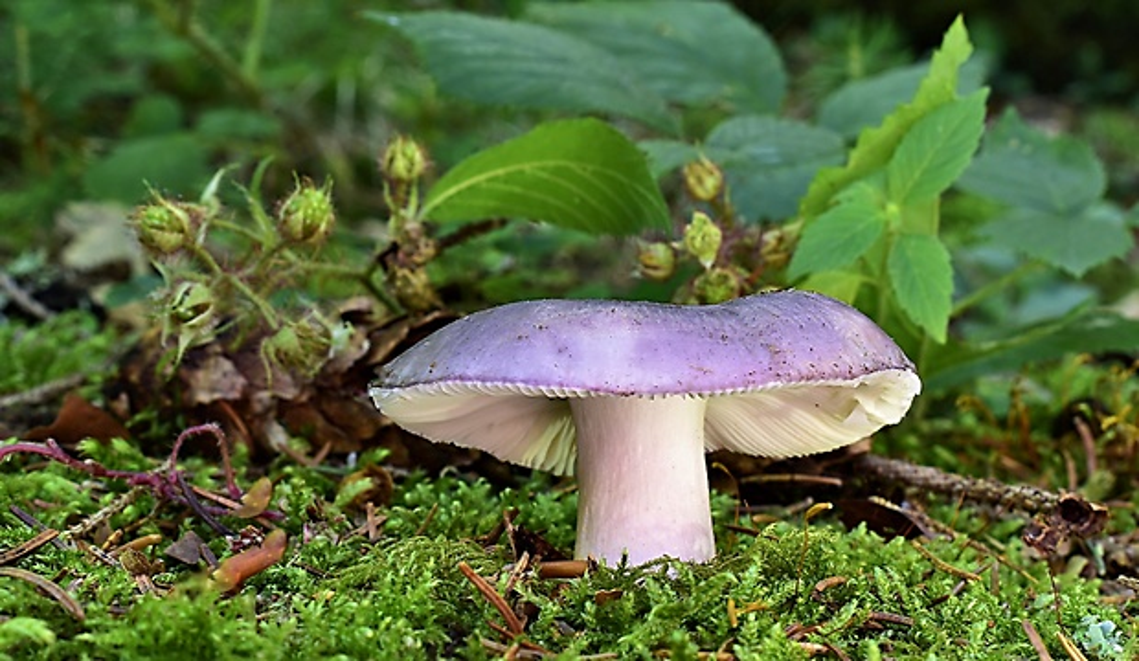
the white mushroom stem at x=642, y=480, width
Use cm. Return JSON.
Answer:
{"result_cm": 2.3}
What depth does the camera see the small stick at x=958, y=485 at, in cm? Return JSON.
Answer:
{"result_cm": 33.0}
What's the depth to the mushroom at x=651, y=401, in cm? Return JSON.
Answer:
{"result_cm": 28.9}
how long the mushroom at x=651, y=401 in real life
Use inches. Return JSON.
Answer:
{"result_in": 3.6}
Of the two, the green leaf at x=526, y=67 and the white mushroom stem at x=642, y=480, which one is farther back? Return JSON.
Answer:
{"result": "green leaf"}
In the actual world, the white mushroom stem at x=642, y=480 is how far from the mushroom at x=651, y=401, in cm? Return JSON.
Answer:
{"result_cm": 1.5}
